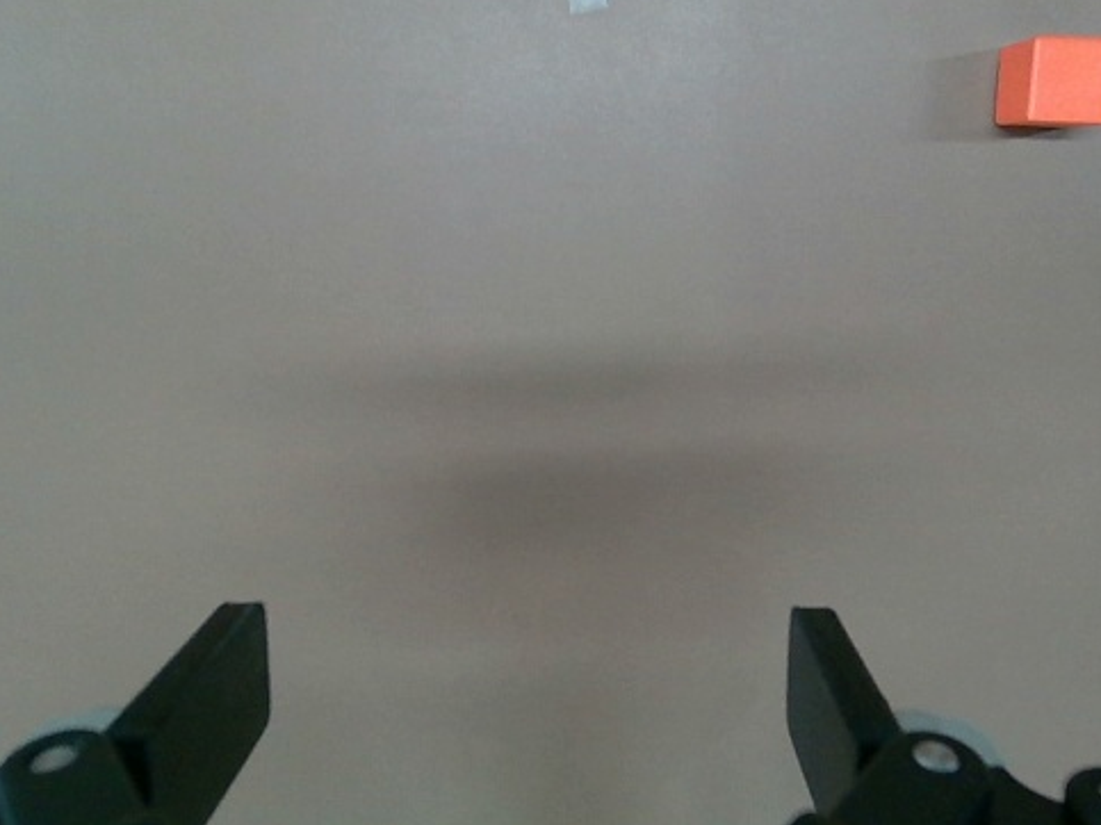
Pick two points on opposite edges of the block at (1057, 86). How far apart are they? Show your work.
True size ≈ 5.3 cm
Edges: (1057, 35), (1057, 126)
Apparent size = 126 - 35 = 91 px
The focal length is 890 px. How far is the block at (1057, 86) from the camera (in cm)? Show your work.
Depth = focal length * true size / apparent size = 890 * 5.3 / 91 = 51.8 cm
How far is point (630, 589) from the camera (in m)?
0.612
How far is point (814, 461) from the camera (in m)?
0.597
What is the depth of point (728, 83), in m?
0.563
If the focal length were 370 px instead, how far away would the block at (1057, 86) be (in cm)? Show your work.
Depth = focal length * true size / apparent size = 370 * 5.3 / 91 = 21.5 cm
